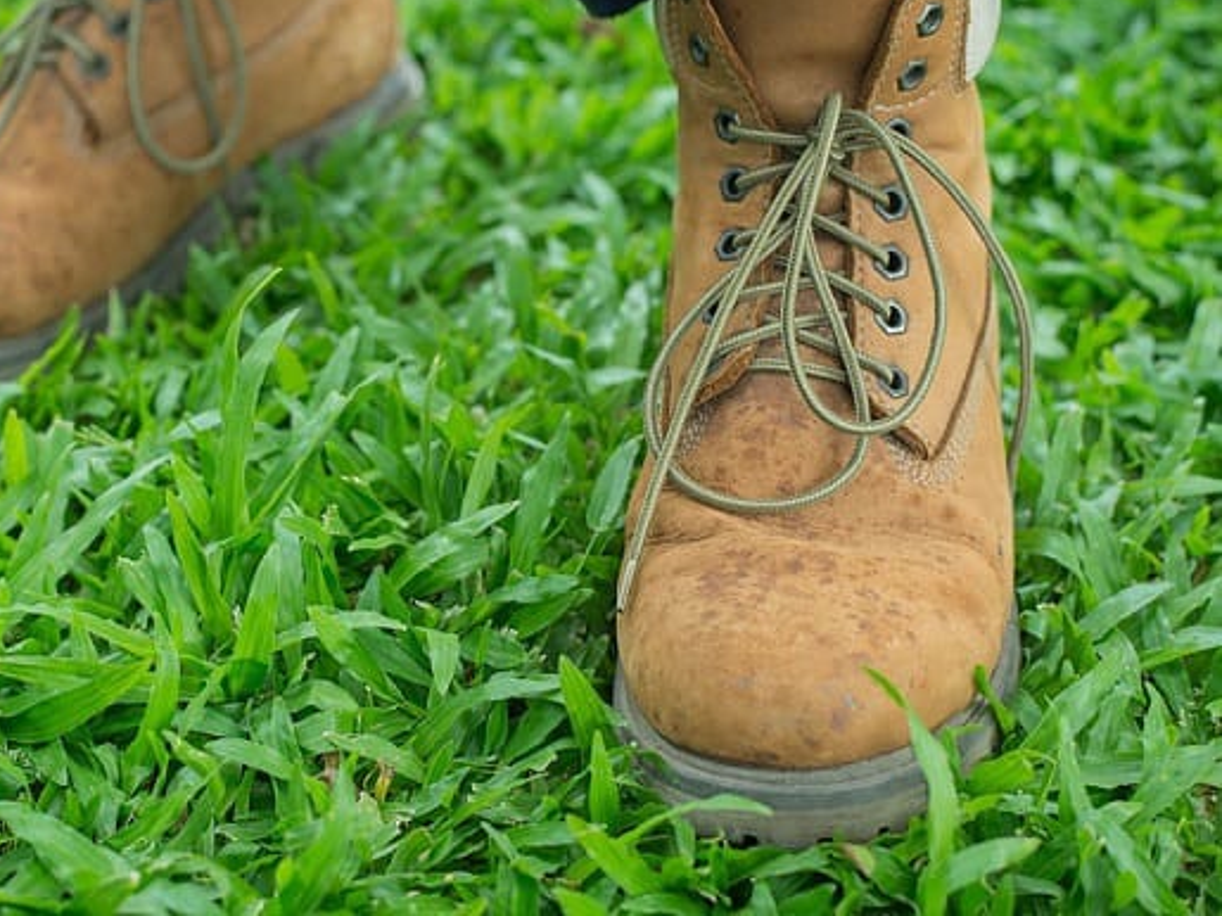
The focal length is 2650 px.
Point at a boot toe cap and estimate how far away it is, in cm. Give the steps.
Pixel: (800, 651)
Edges: (625, 660), (1000, 637)
Span in the image = sqrt((1000 - 625)**2 + (660 - 637)**2) = 376 px
Real span ~ 9.7 cm
Depth = focal length * real span / span in the image = 2650 * 9.7 / 376 = 68.4 cm
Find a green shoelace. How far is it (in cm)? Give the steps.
Pixel: (822, 314)
Edges: (622, 608), (912, 143)
Span in the image = sqrt((912 - 622)**2 + (608 - 143)**2) = 548 px
Real span ~ 15.1 cm
Depth = focal length * real span / span in the image = 2650 * 15.1 / 548 = 73.0 cm
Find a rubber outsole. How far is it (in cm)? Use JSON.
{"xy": [172, 255], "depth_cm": 97.2}
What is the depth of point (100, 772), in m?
0.727
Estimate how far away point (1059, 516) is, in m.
0.811
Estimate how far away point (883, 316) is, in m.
0.735
